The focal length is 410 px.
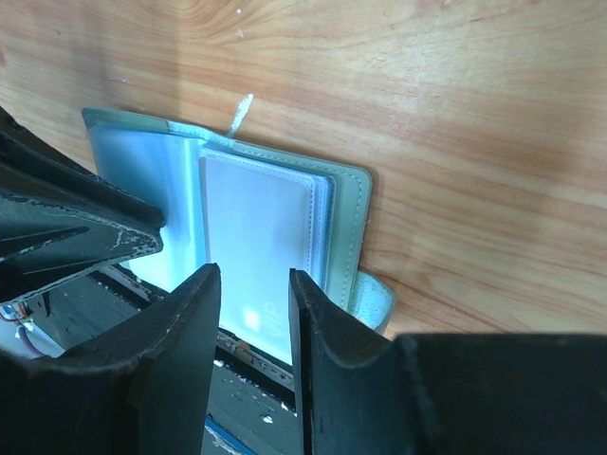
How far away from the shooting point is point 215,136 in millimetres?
174

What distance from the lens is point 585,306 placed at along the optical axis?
124 millimetres

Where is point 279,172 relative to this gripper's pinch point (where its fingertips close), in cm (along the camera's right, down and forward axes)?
(0.9, -3.8, 0.8)

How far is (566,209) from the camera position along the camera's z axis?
0.12m

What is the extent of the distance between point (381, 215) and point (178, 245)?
109 mm

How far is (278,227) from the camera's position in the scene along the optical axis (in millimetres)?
166

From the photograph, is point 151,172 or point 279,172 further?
point 151,172

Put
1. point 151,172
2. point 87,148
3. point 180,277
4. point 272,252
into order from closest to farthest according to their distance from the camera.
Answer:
point 272,252
point 151,172
point 180,277
point 87,148

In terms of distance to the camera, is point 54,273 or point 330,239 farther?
point 54,273

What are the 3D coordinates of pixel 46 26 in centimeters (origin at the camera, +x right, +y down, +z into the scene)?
(-14.4, -11.3, 21.4)

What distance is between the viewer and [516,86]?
0.370 ft

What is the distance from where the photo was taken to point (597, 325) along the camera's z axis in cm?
12.4

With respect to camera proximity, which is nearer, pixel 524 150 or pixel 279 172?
pixel 524 150

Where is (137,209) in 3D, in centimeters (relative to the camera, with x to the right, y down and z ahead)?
(-8.2, -0.9, 19.6)

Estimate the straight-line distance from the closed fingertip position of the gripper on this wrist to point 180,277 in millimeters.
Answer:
83

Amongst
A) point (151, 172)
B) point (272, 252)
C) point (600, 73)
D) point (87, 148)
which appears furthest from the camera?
point (87, 148)

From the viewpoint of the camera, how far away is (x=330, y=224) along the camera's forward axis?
0.15 m

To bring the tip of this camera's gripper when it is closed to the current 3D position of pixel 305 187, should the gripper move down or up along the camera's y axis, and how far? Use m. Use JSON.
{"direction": "up", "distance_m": 0.032}

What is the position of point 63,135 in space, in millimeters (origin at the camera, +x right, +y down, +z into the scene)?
(-153, -59, 246)

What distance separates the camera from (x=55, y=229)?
17.1 centimetres

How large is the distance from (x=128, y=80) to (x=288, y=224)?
11.2 cm

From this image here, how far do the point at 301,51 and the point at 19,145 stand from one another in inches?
5.03

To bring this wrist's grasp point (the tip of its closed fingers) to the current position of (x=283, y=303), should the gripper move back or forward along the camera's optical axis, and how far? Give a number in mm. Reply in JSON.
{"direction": "forward", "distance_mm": 32}

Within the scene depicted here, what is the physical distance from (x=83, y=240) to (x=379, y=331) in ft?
0.45

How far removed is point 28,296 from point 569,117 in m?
0.21

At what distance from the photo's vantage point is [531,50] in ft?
0.35

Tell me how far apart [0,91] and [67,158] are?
153 millimetres
